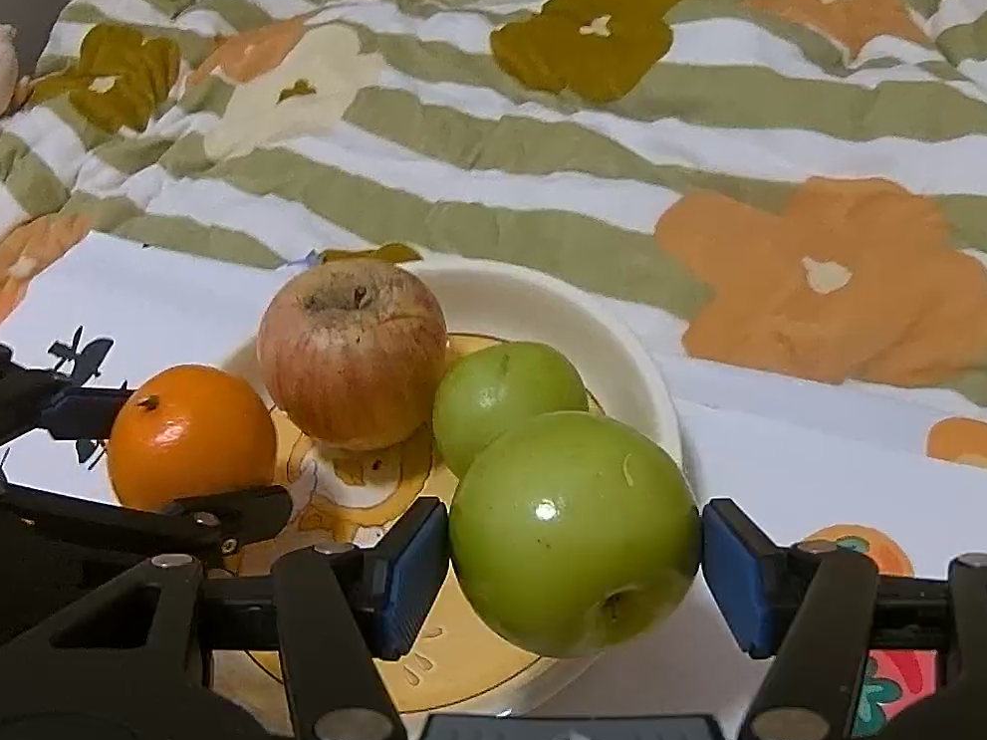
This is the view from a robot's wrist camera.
Operator: If the small orange at (195, 431) shifted slightly right in the frame, would the horizontal distance between the small orange at (195, 431) and the apple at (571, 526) shrink? Answer in JSON.
Robot: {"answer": "yes"}
Operator: If the arm swaps the places of the apple and the small orange at (195, 431), which way does the small orange at (195, 431) travel in the image, right or left? Answer in JSON.
Robot: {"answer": "right"}
Operator: To get the apple sharp after focusing on the small orange at (195, 431), would the focus have to move closer in? Answer in JSON.
Robot: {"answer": "yes"}
